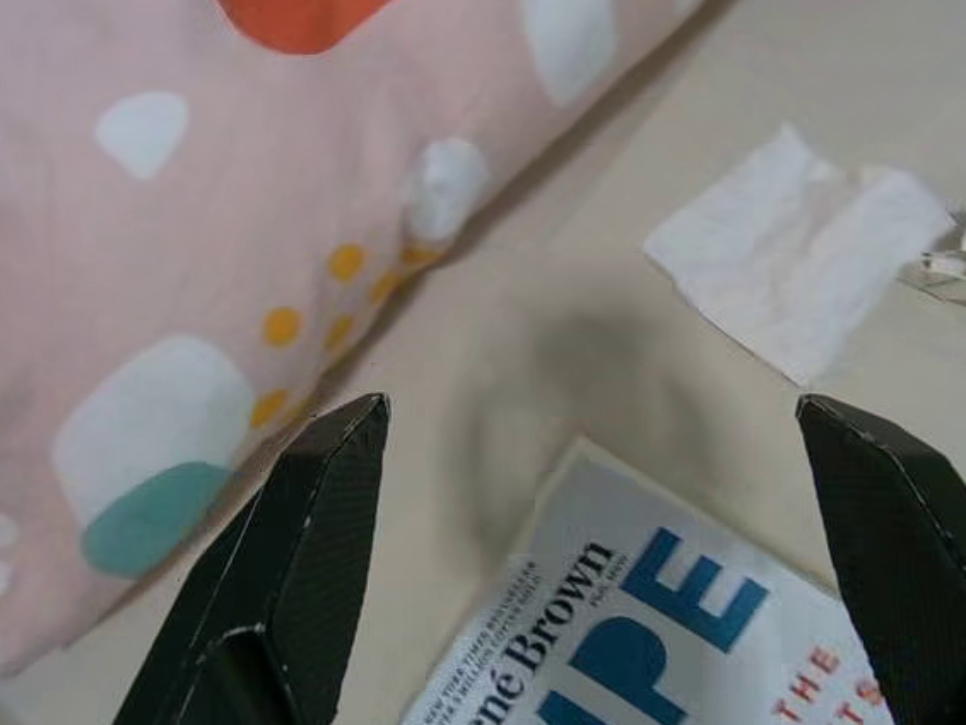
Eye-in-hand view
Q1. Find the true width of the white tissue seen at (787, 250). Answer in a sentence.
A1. I'd say 8.4 cm.

